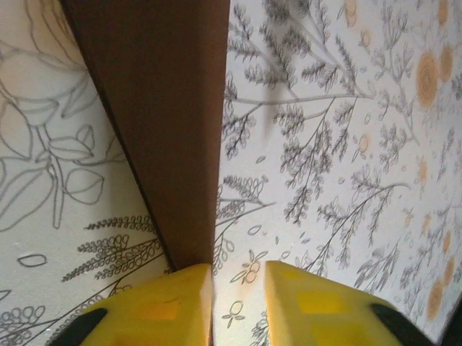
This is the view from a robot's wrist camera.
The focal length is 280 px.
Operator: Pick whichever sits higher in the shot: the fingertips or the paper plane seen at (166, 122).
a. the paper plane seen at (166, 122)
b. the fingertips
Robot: a. the paper plane seen at (166, 122)
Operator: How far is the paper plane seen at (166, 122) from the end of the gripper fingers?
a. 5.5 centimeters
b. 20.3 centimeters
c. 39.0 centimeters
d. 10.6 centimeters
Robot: a. 5.5 centimeters
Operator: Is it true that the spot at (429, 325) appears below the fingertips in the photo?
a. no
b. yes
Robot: b. yes
